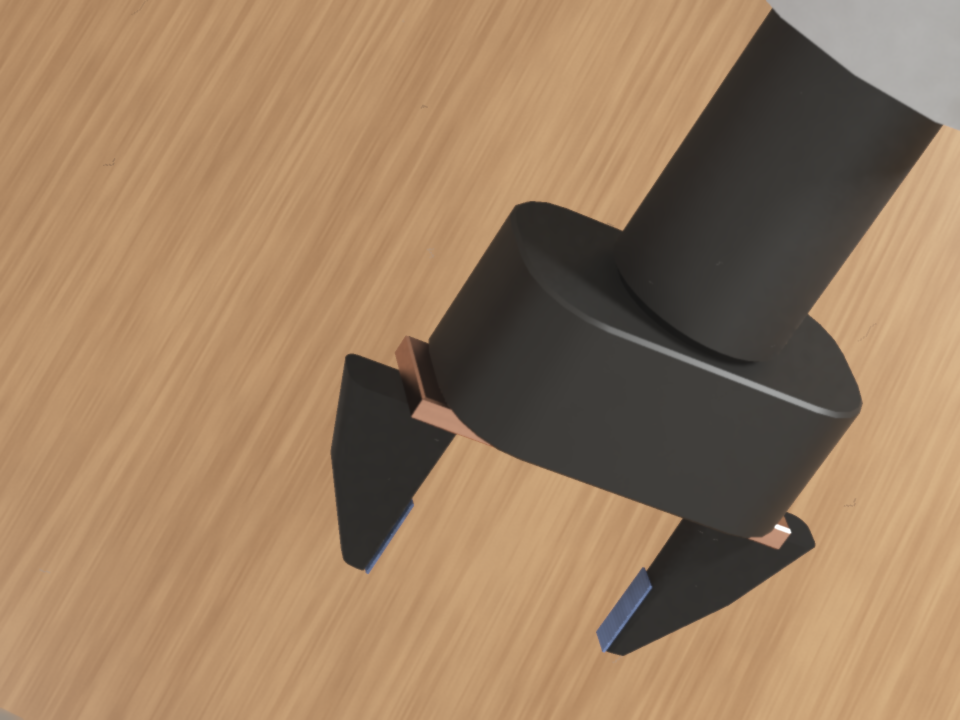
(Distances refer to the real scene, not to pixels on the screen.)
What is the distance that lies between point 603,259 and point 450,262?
9.76 inches

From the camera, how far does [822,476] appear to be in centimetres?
86.8

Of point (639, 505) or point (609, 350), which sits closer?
point (609, 350)

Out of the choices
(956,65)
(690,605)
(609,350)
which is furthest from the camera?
(690,605)

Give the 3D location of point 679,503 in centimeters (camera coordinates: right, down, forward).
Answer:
(4.4, 3.1, 65.4)

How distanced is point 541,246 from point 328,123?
0.284 m

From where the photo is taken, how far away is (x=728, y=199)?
620 millimetres

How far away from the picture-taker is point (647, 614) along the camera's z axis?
69.8 cm

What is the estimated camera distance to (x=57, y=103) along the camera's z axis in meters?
0.914

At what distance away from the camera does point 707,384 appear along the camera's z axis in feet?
2.085

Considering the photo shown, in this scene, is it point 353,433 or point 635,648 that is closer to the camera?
point 353,433

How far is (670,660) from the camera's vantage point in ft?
2.782

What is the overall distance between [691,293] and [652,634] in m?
0.108

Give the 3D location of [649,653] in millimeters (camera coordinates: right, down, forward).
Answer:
(48, 83, 849)

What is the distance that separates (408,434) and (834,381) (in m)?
0.095

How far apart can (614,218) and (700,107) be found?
1.80 inches

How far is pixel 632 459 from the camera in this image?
0.644m

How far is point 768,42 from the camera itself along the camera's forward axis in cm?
61.5

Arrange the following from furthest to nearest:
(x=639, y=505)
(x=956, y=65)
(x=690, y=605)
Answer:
1. (x=639, y=505)
2. (x=690, y=605)
3. (x=956, y=65)

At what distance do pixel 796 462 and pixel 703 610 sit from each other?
6.1cm

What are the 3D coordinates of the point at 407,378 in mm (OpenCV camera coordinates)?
(-16, 4, 650)

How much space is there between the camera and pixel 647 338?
0.628 m
